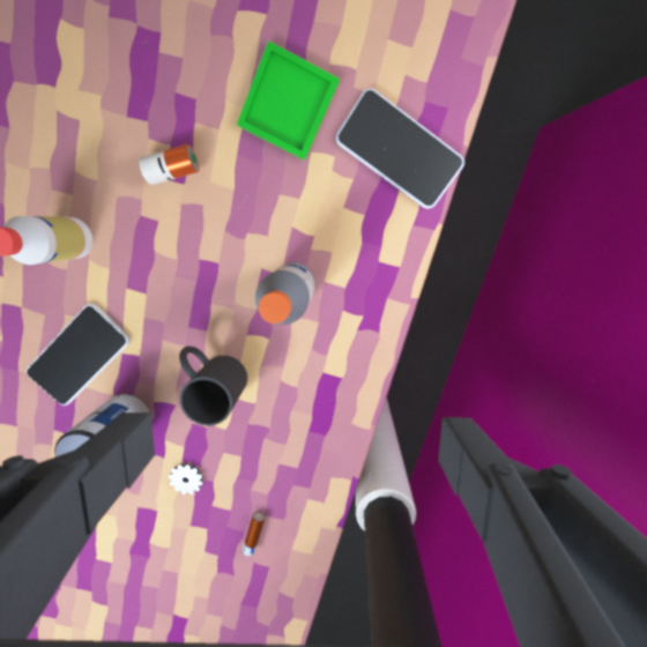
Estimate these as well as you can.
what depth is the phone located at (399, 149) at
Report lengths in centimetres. 46 centimetres
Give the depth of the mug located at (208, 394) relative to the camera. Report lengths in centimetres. 55 centimetres
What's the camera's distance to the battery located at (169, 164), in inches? 18 inches
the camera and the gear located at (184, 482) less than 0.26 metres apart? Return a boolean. False
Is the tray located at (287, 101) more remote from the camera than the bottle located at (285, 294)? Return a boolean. True
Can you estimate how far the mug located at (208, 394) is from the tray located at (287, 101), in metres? 0.40 metres
